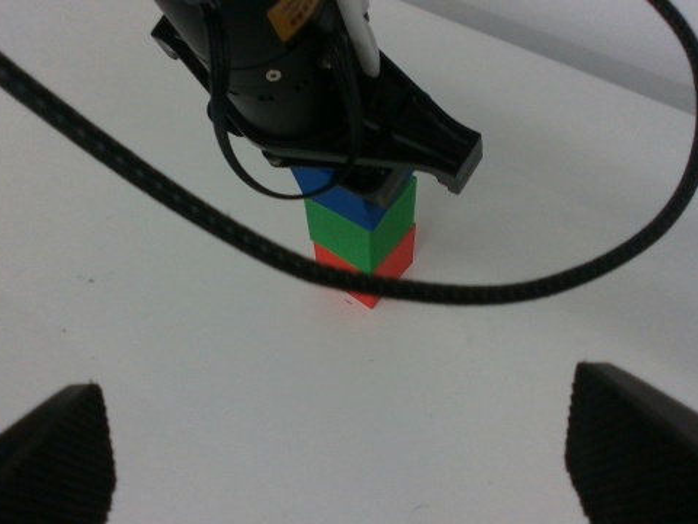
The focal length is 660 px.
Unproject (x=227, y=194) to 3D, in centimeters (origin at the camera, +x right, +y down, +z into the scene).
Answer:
(-9.4, -5.2, 50.4)

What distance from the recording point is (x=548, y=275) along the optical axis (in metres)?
0.458

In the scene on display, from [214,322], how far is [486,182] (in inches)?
9.02

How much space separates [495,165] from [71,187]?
33.2 centimetres

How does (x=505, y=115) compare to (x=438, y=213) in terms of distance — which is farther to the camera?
(x=505, y=115)

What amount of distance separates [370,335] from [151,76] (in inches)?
12.09

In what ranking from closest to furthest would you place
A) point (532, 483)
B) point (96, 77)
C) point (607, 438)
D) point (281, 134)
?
1. point (607, 438)
2. point (281, 134)
3. point (532, 483)
4. point (96, 77)

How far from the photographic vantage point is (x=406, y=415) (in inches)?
16.42

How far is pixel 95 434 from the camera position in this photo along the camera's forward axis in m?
0.111

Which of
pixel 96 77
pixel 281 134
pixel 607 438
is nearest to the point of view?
pixel 607 438

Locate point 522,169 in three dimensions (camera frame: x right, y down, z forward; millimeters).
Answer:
(133, -71, 513)

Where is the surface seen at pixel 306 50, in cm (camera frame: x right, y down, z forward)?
(-1.5, -7.6, 23.6)

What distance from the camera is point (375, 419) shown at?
16.36 inches

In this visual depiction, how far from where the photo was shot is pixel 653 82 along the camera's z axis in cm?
60.3

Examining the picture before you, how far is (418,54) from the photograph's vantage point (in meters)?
0.577

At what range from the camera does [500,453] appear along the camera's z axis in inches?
15.97

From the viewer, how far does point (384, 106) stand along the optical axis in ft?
0.901

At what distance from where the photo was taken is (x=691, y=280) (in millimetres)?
464

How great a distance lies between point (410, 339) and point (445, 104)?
0.703 ft

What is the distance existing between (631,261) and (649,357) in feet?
0.235

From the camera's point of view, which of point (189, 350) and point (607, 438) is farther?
point (189, 350)

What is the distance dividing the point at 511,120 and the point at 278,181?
0.194m

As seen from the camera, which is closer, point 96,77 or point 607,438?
point 607,438
